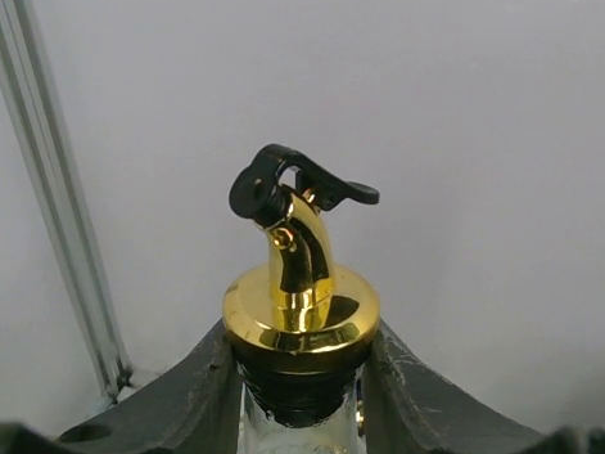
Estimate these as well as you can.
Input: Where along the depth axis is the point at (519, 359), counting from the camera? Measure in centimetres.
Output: Roughly 51.4 cm
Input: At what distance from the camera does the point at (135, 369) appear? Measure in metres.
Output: Roughly 0.704 m
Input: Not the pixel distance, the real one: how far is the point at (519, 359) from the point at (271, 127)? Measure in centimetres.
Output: Roughly 31.5 cm
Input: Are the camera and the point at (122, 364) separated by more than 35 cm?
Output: Yes
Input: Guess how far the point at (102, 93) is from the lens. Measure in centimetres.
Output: Roughly 48.6 cm
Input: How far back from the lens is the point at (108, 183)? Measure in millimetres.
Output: Roughly 540 mm
